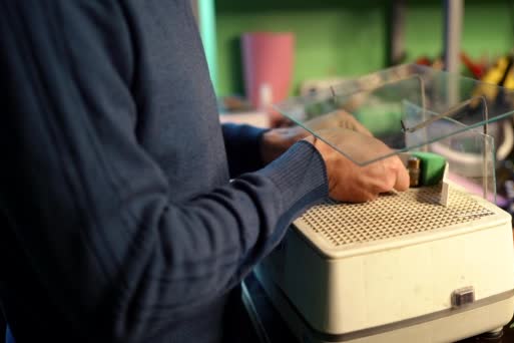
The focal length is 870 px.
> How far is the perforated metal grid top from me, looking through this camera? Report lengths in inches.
32.2 inches
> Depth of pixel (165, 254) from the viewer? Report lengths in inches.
26.6 inches
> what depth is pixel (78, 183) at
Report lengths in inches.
25.6 inches
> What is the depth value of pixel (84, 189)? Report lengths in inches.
25.6 inches
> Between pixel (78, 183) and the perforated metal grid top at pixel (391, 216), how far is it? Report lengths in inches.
11.9 inches
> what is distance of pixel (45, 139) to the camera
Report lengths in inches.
25.5 inches
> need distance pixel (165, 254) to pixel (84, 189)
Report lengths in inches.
3.2 inches
